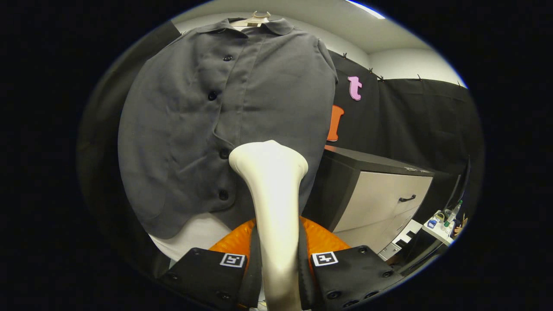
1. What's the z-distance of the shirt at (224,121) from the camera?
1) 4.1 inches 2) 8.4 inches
2) 8.4 inches
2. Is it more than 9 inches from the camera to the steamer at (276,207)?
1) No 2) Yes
1) No
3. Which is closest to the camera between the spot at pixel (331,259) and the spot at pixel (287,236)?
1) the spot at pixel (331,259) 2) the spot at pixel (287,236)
1) the spot at pixel (331,259)
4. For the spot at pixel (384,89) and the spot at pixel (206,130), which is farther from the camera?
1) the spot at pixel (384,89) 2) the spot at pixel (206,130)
1) the spot at pixel (384,89)
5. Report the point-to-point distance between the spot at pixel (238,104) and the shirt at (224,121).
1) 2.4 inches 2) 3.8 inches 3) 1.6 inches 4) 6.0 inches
3) 1.6 inches
